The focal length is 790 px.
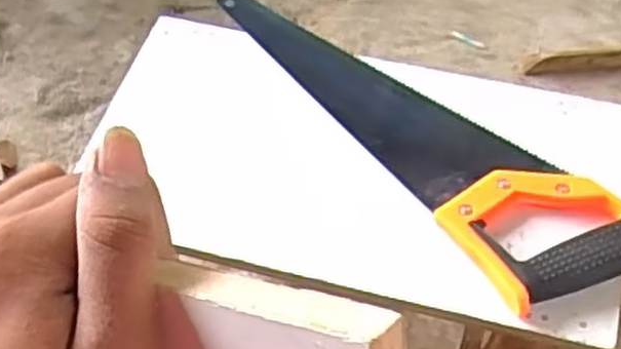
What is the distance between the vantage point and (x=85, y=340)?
196 millimetres

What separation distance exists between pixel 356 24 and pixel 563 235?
1.916 feet

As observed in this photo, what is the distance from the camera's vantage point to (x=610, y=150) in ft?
2.06

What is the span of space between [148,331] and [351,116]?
1.517 ft

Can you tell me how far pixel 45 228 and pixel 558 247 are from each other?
437mm

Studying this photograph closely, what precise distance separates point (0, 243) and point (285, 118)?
1.520 feet

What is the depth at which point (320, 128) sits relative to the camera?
64.9 centimetres

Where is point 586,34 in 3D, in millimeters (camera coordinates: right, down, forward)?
(368, -187, 1066)

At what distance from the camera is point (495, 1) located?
1.11 meters

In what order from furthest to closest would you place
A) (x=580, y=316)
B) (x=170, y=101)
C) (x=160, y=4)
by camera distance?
(x=160, y=4) > (x=170, y=101) > (x=580, y=316)

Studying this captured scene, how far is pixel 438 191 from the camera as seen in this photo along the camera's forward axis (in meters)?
0.60

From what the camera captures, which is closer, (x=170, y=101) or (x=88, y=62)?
(x=170, y=101)

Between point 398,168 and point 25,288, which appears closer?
point 25,288

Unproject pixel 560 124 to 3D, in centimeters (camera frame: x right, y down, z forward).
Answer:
(20.4, -4.0, 64.8)

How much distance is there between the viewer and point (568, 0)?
1100mm

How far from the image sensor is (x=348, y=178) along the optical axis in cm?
62.1

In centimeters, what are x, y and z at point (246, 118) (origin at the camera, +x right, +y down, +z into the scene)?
(-5.3, -4.6, 66.0)

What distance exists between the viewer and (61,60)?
1106mm

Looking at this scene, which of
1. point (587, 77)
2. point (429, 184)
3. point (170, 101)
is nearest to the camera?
point (429, 184)

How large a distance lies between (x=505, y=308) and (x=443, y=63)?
0.58 meters

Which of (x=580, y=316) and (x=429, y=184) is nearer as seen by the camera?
(x=580, y=316)

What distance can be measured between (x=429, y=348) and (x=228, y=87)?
0.33 m

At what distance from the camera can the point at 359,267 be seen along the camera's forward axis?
1.891 feet
